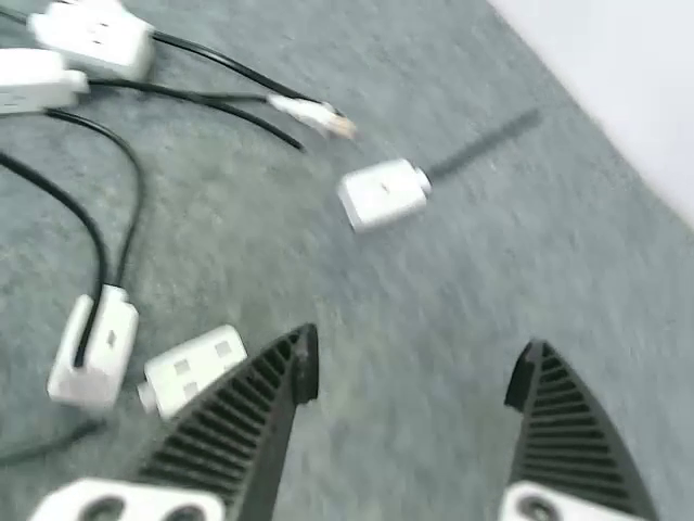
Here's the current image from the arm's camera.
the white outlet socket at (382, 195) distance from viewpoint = 0.303 m.
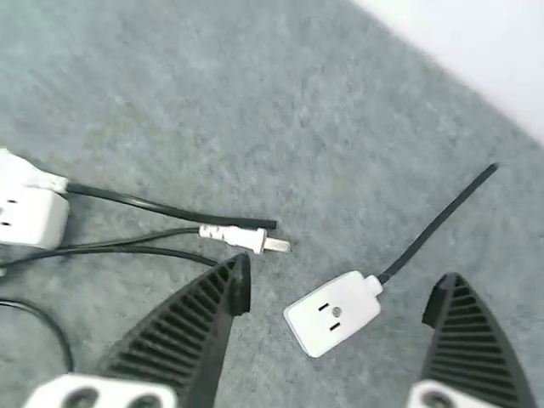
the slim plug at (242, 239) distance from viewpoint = 0.217 m.
